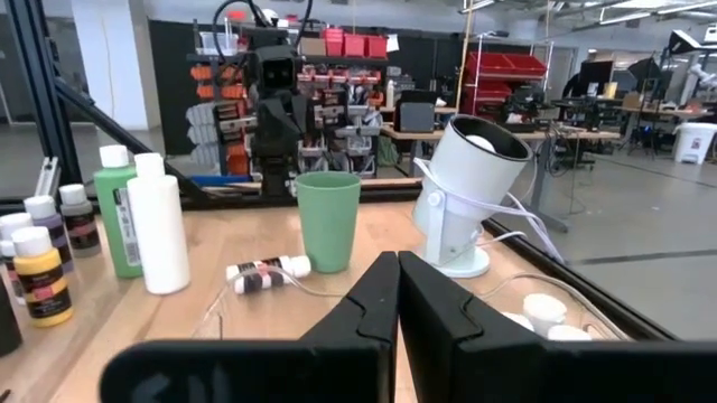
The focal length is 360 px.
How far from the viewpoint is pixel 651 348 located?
0.114ft

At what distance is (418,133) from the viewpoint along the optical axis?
2.264 m

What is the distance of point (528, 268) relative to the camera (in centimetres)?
50.8

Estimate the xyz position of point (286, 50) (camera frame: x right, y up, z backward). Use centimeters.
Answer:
(-9.7, 20.3, -47.8)

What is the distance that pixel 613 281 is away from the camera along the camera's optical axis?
207.2 centimetres

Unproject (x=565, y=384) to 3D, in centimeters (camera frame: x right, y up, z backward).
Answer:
(2.0, -1.8, -3.6)

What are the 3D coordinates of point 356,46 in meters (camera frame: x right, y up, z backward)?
(-0.019, 0.928, -2.120)

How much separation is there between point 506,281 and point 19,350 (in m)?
0.522

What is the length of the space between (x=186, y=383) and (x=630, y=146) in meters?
6.535

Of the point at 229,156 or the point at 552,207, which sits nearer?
the point at 229,156

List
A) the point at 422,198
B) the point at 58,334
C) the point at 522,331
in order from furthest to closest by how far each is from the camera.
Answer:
the point at 422,198
the point at 58,334
the point at 522,331

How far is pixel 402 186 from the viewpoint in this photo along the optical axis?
82.3cm

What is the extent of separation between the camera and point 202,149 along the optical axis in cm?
265.5

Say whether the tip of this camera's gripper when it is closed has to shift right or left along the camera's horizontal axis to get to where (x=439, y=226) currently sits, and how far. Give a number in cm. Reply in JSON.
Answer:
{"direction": "right", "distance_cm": 9.0}

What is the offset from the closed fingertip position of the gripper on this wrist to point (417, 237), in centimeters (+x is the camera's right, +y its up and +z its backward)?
(8.4, -3.5, -49.2)

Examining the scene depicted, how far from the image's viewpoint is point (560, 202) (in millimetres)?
3344

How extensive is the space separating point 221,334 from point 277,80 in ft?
1.069

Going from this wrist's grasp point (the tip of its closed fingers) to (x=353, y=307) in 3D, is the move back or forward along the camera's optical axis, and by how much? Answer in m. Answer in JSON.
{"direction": "back", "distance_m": 0.039}

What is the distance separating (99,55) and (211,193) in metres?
4.665

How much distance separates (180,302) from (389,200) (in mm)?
471

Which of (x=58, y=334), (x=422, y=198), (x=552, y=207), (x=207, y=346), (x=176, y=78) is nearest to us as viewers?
(x=207, y=346)

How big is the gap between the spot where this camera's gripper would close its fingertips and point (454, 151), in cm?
34.0

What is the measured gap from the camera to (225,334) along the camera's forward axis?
0.365 meters

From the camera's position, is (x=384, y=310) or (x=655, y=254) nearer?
(x=384, y=310)

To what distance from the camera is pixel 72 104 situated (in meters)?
0.603

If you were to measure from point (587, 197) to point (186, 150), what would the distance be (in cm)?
405.9

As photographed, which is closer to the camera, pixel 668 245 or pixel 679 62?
pixel 668 245
